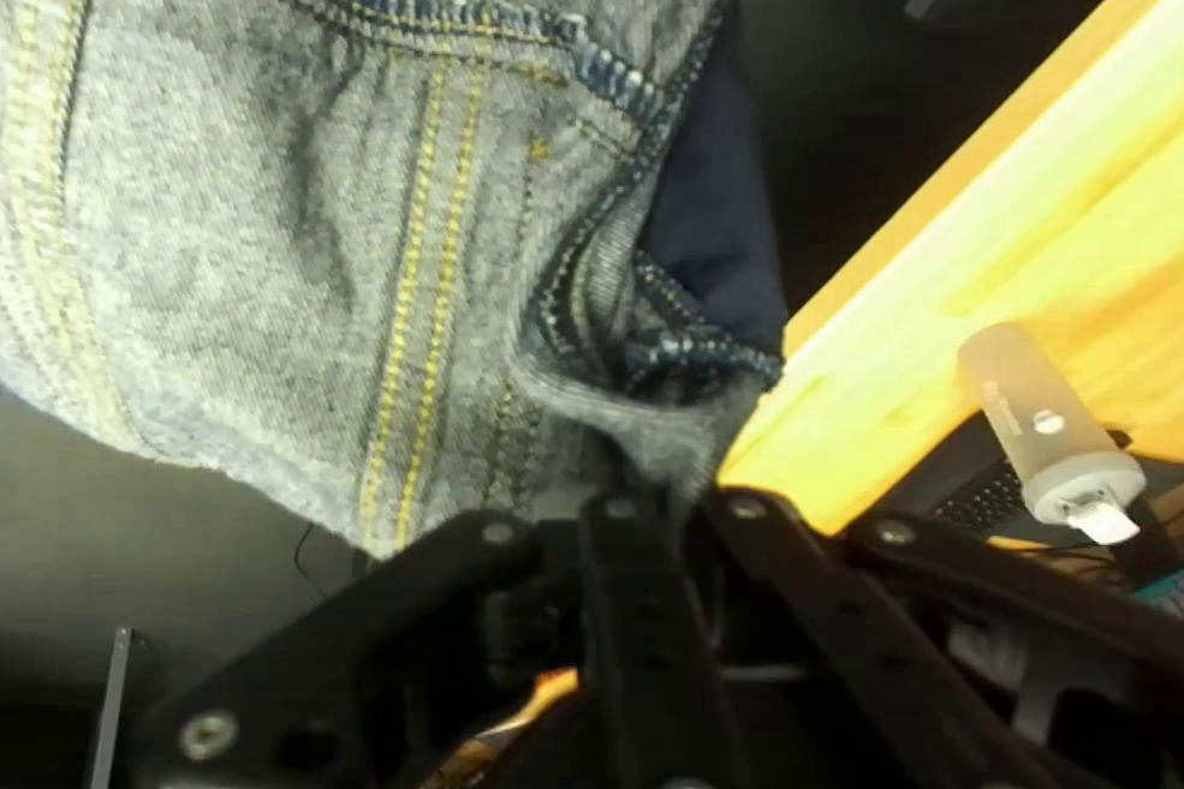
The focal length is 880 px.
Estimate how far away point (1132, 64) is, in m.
0.67
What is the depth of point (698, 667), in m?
0.09
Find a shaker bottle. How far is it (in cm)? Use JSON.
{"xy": [1033, 405], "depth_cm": 79.3}
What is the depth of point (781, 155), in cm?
172.9
